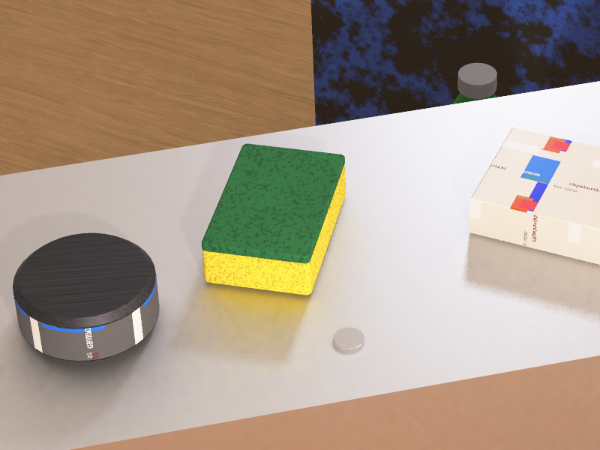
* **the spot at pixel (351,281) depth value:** 121 centimetres
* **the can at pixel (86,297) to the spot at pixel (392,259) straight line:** 20 centimetres
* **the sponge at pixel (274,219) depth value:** 121 centimetres
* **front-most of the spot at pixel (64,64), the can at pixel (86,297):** the can at pixel (86,297)
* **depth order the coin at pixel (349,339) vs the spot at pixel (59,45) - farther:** the spot at pixel (59,45)
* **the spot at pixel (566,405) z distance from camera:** 118 centimetres
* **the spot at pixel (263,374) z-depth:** 115 centimetres
